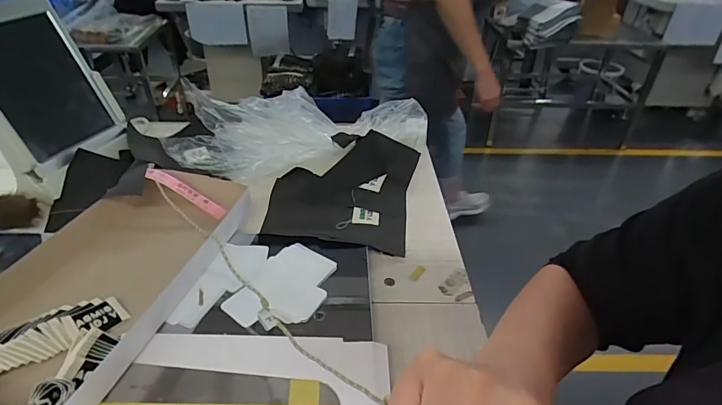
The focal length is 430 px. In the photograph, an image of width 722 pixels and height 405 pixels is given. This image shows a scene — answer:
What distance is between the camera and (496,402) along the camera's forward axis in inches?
7.74

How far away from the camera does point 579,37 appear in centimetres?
248.8

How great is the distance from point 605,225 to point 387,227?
1.968 metres

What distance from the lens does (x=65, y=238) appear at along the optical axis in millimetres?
449

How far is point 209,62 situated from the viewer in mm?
2336

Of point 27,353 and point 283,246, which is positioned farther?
point 283,246

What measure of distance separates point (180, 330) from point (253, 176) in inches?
9.37

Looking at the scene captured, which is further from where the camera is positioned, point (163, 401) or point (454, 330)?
point (454, 330)

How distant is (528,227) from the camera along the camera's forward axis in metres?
2.065

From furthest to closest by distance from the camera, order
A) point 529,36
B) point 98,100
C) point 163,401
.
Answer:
1. point 529,36
2. point 98,100
3. point 163,401

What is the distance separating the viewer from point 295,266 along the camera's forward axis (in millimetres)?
475

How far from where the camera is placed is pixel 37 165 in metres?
0.538

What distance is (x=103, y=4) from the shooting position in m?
2.036

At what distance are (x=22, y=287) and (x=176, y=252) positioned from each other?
14.9 cm

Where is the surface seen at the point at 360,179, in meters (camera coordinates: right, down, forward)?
(-0.001, -0.034, 0.635)

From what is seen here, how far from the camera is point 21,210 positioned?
1.713ft

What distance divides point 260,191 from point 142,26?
184.3 centimetres

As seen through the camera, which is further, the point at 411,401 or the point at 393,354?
the point at 393,354

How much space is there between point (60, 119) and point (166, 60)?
6.261 feet

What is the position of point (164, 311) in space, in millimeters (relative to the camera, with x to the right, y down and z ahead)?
(-189, 105, 410)

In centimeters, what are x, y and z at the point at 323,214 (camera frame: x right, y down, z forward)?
(-5.0, 1.7, 57.6)

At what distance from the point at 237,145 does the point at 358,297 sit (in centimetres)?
27.3

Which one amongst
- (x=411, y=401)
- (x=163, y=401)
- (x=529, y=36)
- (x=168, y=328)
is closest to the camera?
(x=411, y=401)
